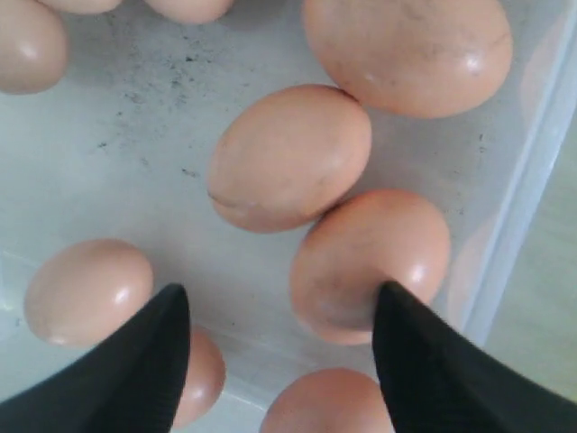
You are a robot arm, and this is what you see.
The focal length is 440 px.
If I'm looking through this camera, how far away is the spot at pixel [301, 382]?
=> Around 0.161 metres.
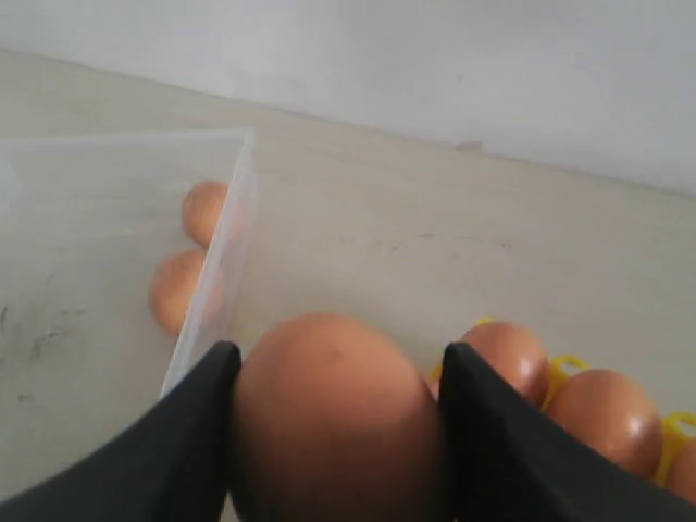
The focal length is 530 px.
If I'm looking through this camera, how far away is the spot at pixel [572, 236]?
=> Around 0.376 metres.
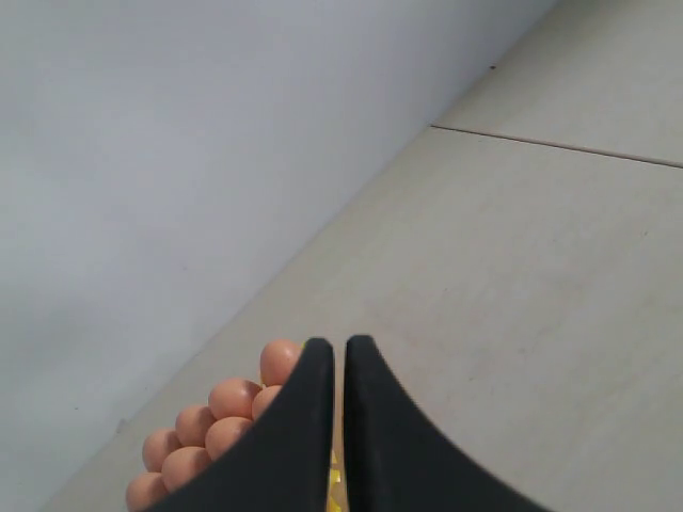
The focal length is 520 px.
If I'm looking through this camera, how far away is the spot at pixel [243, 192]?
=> Around 0.681 metres.
